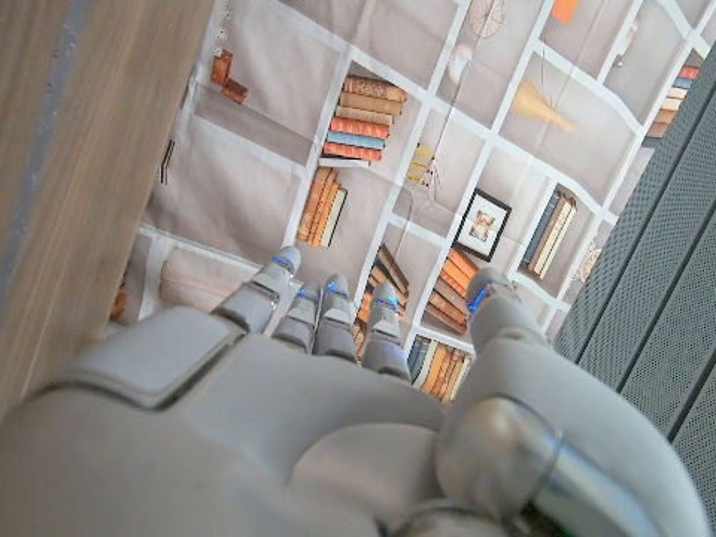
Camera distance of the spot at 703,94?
It's 137 cm away.

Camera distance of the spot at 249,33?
It's 49 cm away.

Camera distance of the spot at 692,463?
It's 103 cm away.

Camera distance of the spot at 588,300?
It's 151 cm away.

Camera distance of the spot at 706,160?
It's 131 cm away.

